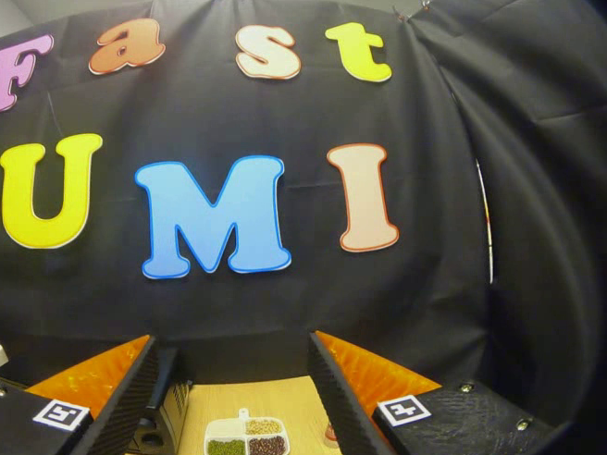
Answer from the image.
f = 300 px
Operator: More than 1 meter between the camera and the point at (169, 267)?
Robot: no
